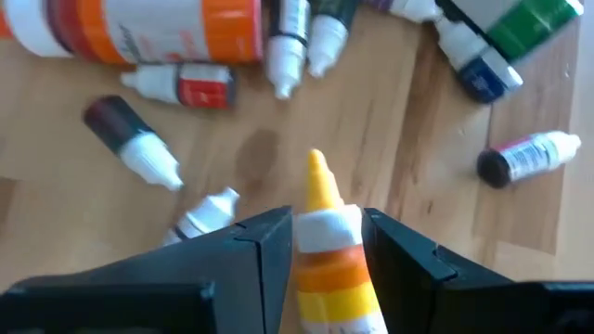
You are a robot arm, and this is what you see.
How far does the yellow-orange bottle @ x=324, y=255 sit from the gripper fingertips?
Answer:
Approximately 1.5 cm.
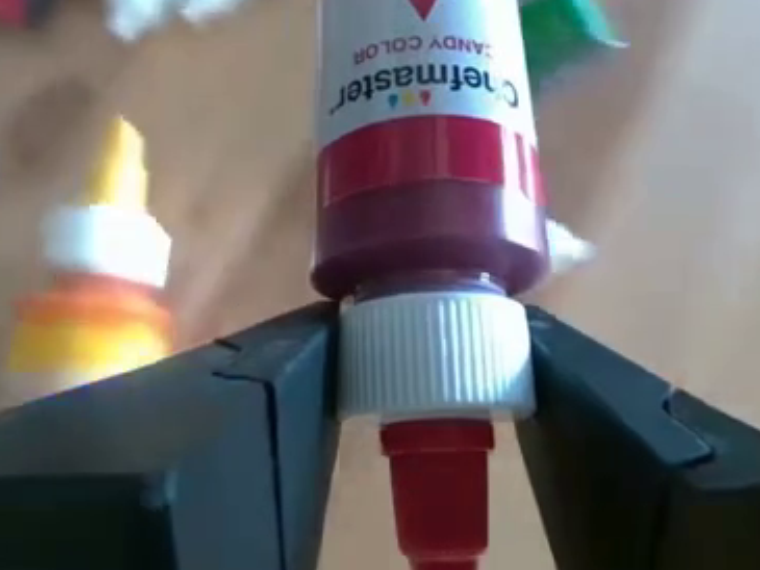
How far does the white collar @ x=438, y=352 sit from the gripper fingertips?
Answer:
Approximately 2.5 cm.
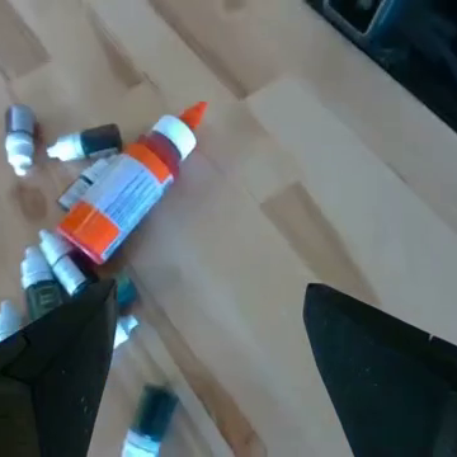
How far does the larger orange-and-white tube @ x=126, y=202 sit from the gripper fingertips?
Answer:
Approximately 13.4 cm.
